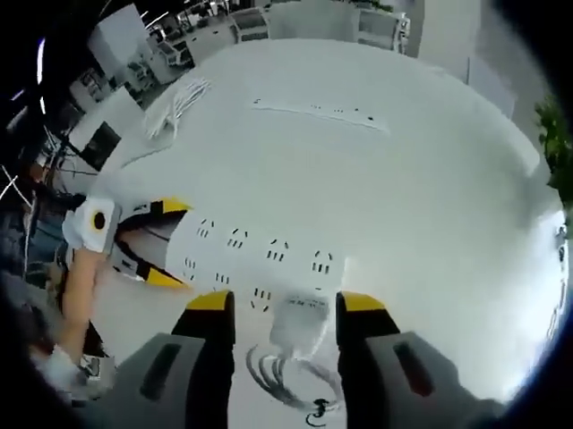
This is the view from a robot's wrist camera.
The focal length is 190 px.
Along the camera's viewing axis, pixel <247, 69> is 43.7 cm out.
The distance from pixel <228, 68> to pixel <247, 69> is 9.3 cm.
Pixel <400, 210> and pixel <403, 92> are 33.8 cm apart.
The depth of pixel <403, 92> exceeds that of pixel <400, 210> by 10.8 cm.
Between pixel <275, 219> and pixel <307, 323>, the one that lies farther from the camera is pixel <275, 219>.
